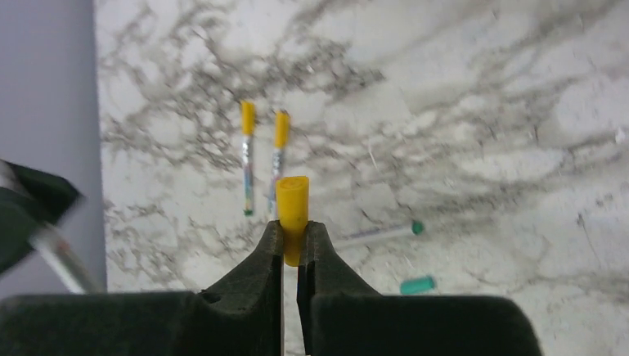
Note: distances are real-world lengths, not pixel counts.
Q1. what is distance between pixel (446, 210) and pixel (482, 87)
Reply in plain English.
A1. My estimate is 0.111 m.

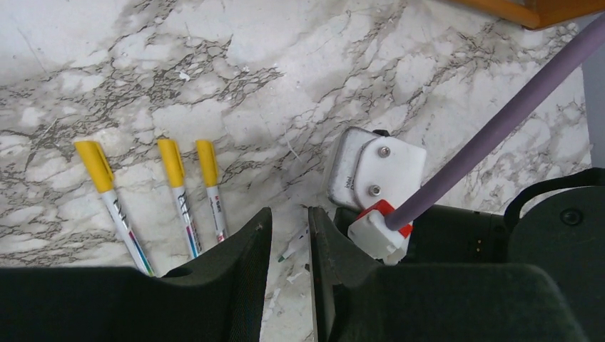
Q2. what is distance between pixel (254, 308) and pixel (73, 44)
Reply in plain English.
A2. My estimate is 0.250 m.

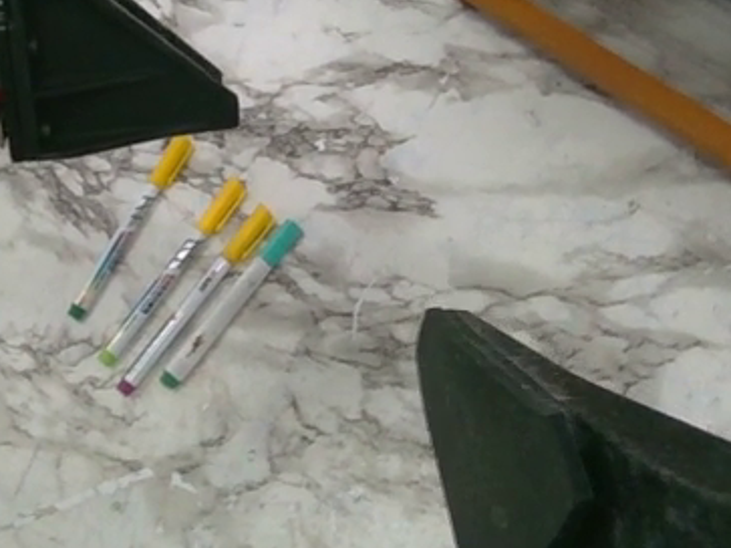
Q3. what is distance between pixel (560, 279) and pixel (673, 1)
Reply in plain English.
A3. My estimate is 0.190 m.

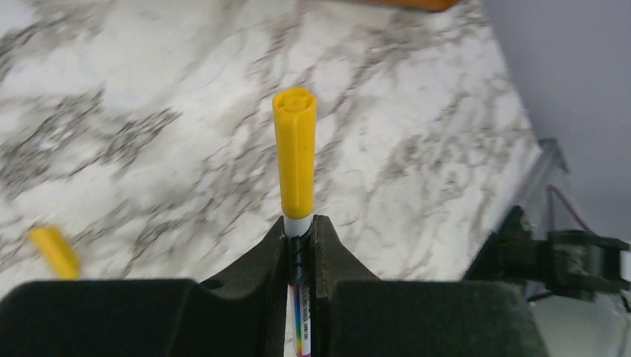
Q4. what is distance between pixel (181, 35) and pixel (609, 157)
Reply in plain English.
A4. My estimate is 0.750 m.

